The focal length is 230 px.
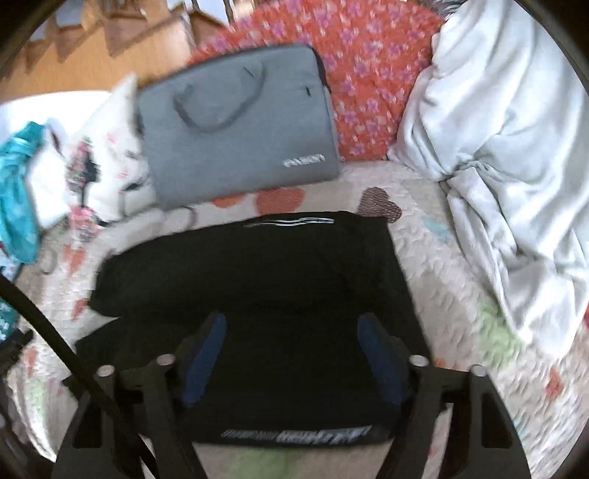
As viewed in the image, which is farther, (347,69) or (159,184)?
(159,184)

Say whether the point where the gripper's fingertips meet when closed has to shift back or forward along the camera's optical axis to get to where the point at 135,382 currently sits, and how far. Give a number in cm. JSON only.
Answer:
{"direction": "back", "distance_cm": 7.1}

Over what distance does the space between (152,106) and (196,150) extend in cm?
14.3

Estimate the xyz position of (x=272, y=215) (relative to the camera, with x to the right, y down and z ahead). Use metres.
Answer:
(-0.028, -0.057, 0.337)

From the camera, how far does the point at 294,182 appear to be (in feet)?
1.27

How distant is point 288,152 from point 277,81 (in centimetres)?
13.8

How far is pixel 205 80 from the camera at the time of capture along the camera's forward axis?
0.988 feet

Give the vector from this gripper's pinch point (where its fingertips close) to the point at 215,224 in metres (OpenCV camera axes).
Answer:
(-0.129, -0.086, 0.241)

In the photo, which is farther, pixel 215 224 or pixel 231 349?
pixel 215 224

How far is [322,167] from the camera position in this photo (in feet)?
1.23

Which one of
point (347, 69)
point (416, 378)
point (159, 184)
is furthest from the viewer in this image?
point (159, 184)

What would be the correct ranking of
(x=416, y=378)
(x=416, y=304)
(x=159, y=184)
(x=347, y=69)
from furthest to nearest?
(x=159, y=184) → (x=347, y=69) → (x=416, y=304) → (x=416, y=378)

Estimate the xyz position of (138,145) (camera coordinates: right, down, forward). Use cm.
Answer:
(-33.3, -23.7, 37.3)

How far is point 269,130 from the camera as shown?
35.5 cm

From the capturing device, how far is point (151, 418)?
44mm

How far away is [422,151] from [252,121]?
0.31m

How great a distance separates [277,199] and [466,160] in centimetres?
33.9

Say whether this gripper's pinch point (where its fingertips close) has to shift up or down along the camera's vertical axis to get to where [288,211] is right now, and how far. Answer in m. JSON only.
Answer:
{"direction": "up", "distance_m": 0.103}

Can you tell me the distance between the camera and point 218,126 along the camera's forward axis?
347 millimetres

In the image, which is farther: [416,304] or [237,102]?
[237,102]

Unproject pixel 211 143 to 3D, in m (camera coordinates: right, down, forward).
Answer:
(-0.145, -0.202, 0.362)

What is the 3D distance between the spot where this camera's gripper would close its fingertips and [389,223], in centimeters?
24.6

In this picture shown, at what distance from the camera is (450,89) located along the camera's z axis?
0.731ft

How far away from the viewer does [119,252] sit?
0.39 m

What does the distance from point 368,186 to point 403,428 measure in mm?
371

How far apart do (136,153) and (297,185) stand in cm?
36.2

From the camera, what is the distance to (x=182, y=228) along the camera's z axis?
1.253 ft
